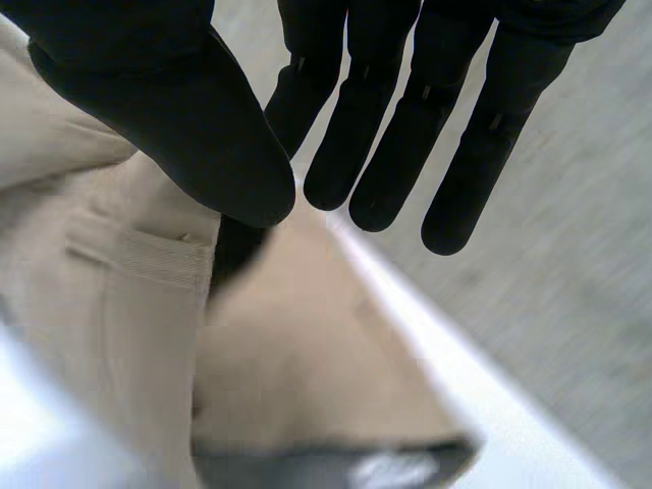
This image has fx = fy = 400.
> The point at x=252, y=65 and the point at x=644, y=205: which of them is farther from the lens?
Checking the point at x=252, y=65 against the point at x=644, y=205, the farther from the camera turns out to be the point at x=252, y=65.
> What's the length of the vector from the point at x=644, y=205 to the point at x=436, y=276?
The distance separating the point at x=644, y=205 and the point at x=436, y=276 is roughly 10.4 inches.
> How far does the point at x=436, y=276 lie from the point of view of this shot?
The point at x=436, y=276 has a depth from the camera of 23.4 inches.
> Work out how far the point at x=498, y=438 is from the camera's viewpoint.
The distance between the camera and the point at x=498, y=438 comes out to 15.3 inches.
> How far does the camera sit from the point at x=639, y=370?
The depth of the point at x=639, y=370 is 18.7 inches.
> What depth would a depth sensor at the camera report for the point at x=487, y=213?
From where the picture was taken, the point at x=487, y=213 is about 21.9 inches away.
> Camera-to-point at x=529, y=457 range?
Looking through the camera, the point at x=529, y=457 is about 15.5 inches away.
